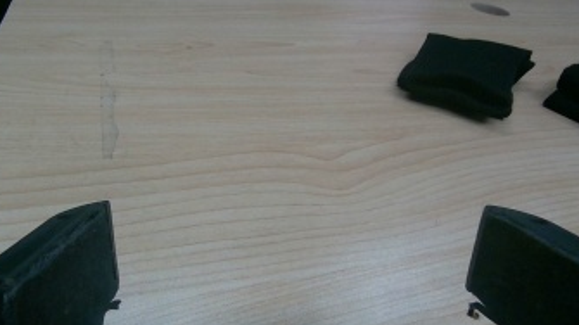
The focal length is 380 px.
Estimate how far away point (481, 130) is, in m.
0.262
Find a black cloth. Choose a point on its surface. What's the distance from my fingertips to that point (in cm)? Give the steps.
Where the fingertips would meet: at (289, 231), depth ≈ 11.4 cm
Black cloth: at (462, 73), depth ≈ 27.1 cm
Ahead = object depth - fingertip depth = 27.1 - 11.4 = 15.7 cm
Right of the fingertips ≈ 13.9 cm
Down from the fingertips ≈ -10.4 cm
Straight-line distance = sqrt(ahead^2 + right^2 + down^2) = sqrt(15.7^2 + 13.9^2 + (-10.4)^2) = 23.4 cm
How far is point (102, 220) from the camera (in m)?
0.083
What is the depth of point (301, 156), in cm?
21.9
